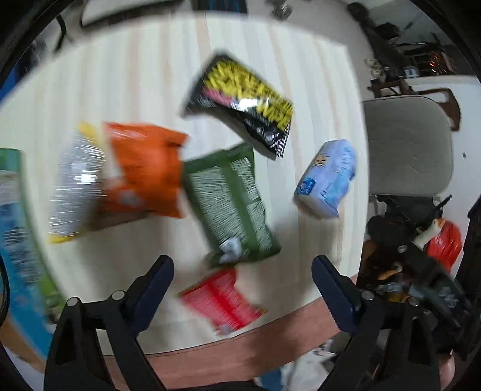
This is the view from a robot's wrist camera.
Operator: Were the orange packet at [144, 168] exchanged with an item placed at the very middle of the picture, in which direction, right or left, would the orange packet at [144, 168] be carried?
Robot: Right
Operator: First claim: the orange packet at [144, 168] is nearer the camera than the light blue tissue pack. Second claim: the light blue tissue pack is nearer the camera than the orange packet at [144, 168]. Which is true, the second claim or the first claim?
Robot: The first claim
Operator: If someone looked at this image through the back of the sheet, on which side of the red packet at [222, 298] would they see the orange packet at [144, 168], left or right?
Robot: Right
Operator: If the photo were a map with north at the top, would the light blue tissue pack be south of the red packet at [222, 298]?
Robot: No
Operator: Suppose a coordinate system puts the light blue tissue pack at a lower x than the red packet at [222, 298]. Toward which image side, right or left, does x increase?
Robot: Left
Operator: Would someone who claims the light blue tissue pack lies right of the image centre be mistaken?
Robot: No
